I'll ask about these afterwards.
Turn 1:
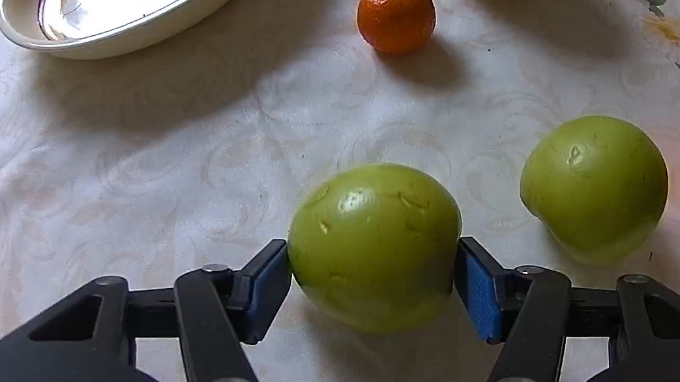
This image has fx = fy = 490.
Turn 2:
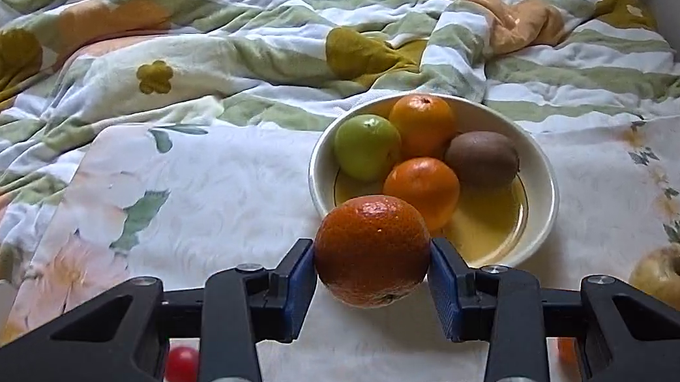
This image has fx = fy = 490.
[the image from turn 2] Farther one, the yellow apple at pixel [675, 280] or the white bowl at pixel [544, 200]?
the white bowl
